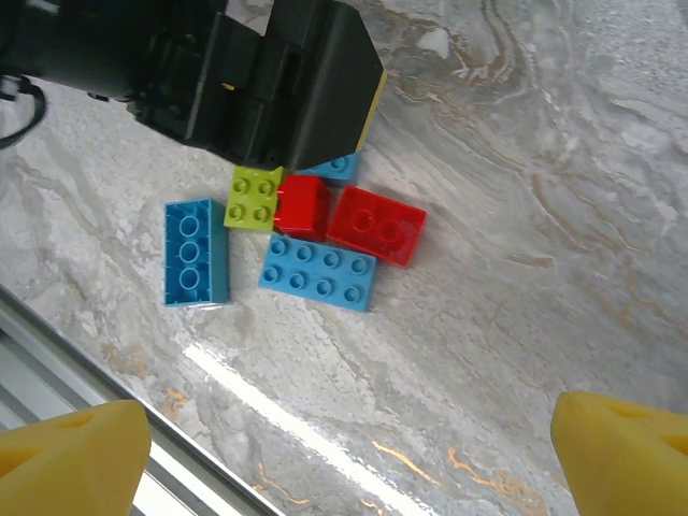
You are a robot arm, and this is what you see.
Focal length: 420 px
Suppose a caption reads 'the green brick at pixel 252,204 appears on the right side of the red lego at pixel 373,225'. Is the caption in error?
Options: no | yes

yes

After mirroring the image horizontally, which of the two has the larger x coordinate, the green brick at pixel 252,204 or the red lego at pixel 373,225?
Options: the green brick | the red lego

the green brick

